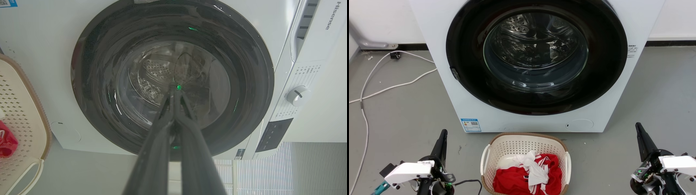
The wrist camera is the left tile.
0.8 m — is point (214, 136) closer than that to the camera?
yes
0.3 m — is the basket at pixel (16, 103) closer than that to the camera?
no
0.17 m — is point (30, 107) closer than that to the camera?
no
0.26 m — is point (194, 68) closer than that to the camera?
no
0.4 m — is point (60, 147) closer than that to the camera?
no
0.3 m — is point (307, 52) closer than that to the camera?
no
